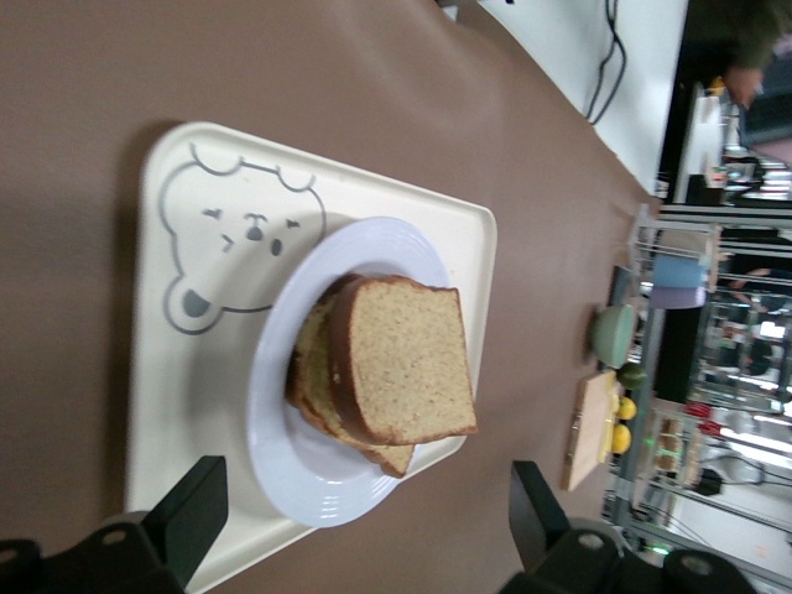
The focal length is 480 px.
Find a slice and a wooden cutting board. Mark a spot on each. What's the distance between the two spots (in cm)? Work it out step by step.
Slice: pixel (402, 390), depth ≈ 30.6 cm
Wooden cutting board: pixel (592, 420), depth ≈ 103.9 cm
Offset across the image ≈ 46.2 cm
Depth offset = 103.9 − 30.6 = 73.3 cm
Total distance = √(offset across the image² + depth offset²) = √(46.2² + 73.3²) = 86.6 cm
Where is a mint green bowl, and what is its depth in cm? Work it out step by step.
Location: (614, 324)
Opposite edges: (607, 364), (616, 305)
Size in pixels = √((616 − 607)² + (364 − 305)²) = 60 px
True size ≈ 11.8 cm
Depth = focal length × true size / size in pixels = 480 × 11.8 / 60 = 94.4 cm
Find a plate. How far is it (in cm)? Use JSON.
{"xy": [317, 479], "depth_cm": 32.7}
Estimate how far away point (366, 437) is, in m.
0.28
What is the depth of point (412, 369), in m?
0.32
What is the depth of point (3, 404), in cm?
19.9
